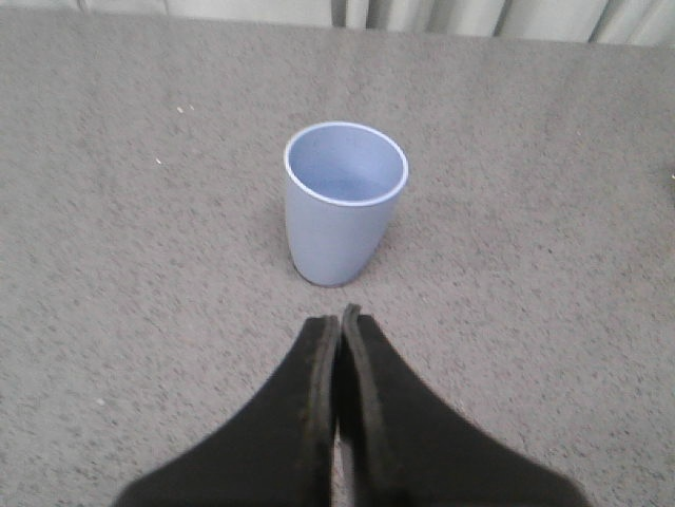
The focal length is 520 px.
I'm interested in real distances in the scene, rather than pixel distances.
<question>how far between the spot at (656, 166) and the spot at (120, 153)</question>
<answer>0.525 m</answer>
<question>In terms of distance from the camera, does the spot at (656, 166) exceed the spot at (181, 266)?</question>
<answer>yes</answer>
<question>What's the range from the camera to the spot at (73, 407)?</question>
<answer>0.309 m</answer>
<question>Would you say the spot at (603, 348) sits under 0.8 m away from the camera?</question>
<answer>yes</answer>
